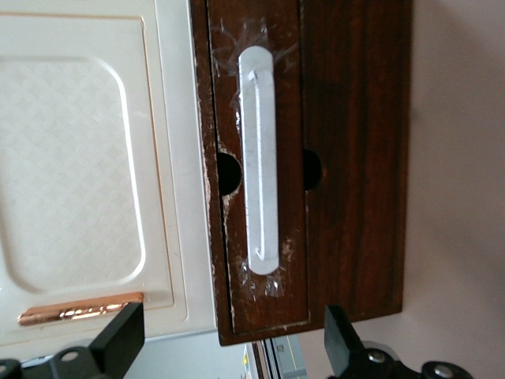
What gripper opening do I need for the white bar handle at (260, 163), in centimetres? I'd say 3.0cm.
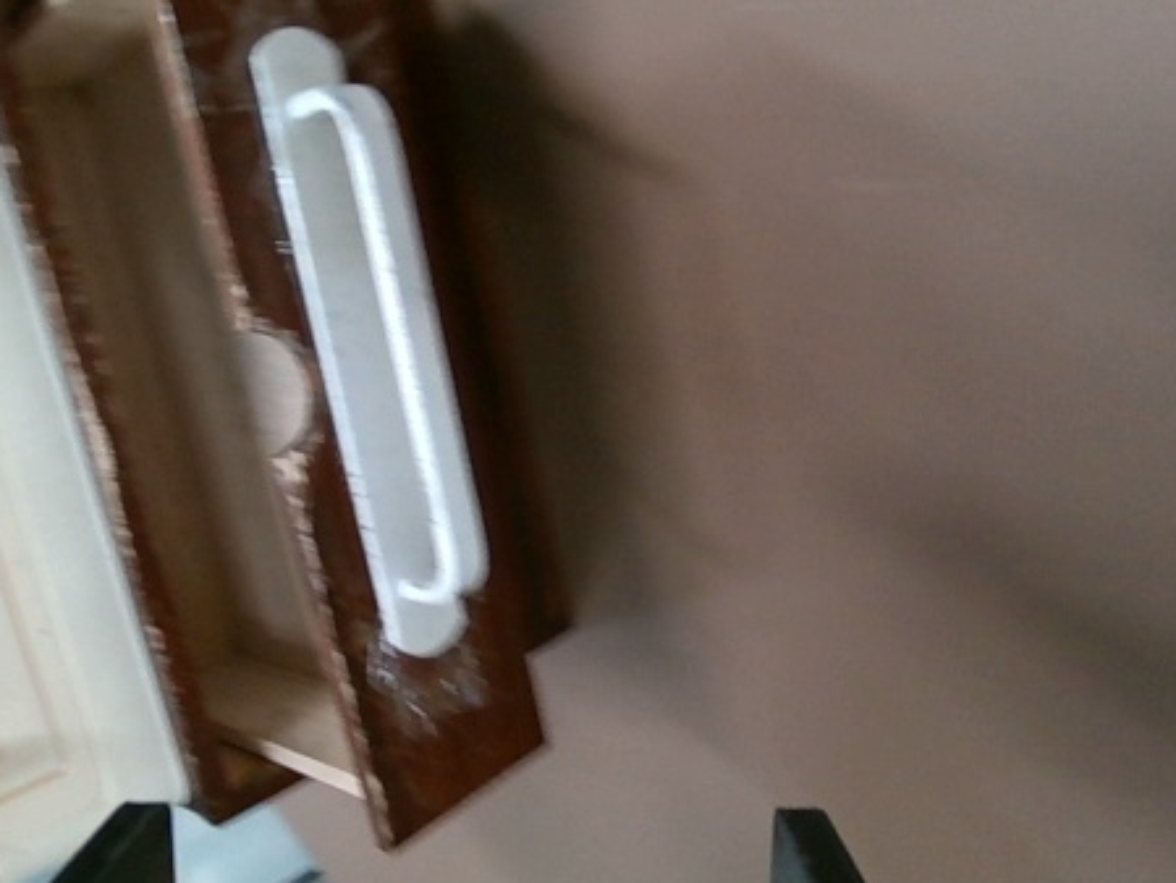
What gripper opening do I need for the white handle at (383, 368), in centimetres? I'd say 3.8cm.
